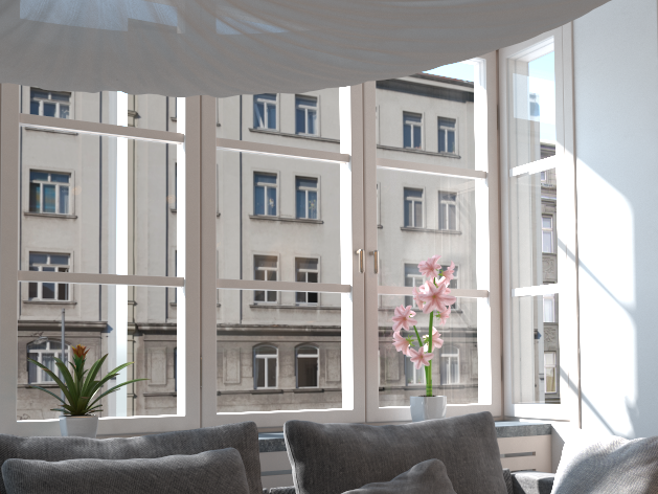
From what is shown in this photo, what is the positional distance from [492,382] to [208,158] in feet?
5.09

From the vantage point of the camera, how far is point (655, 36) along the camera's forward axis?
11.0ft

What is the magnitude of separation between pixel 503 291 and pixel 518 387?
520 inches

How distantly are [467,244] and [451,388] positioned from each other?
27.5ft

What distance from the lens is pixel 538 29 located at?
124 centimetres

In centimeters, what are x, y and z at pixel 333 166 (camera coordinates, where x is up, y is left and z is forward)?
(459, -28, 5421)

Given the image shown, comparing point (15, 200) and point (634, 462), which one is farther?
point (15, 200)

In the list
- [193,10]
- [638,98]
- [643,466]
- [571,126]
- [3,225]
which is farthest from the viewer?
[571,126]

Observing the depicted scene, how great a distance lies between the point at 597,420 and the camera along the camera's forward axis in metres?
3.48

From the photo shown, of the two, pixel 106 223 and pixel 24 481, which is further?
pixel 106 223

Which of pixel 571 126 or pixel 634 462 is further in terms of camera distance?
pixel 571 126

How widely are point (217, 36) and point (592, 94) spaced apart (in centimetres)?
277

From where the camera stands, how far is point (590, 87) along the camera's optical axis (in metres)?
3.65

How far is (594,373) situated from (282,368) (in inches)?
1957

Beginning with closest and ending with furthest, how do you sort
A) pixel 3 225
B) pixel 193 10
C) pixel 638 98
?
pixel 193 10 < pixel 3 225 < pixel 638 98

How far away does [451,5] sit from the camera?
1036 millimetres

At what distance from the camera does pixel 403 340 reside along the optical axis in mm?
3711

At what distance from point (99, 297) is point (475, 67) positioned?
3046 cm

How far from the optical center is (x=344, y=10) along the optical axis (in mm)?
1054

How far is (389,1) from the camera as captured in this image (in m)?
1.02

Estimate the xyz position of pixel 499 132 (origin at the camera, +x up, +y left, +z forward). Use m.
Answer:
(0.52, -0.77, 4.18)

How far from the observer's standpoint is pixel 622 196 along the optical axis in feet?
11.3

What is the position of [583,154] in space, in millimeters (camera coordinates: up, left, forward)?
(370, -1013, 3663)
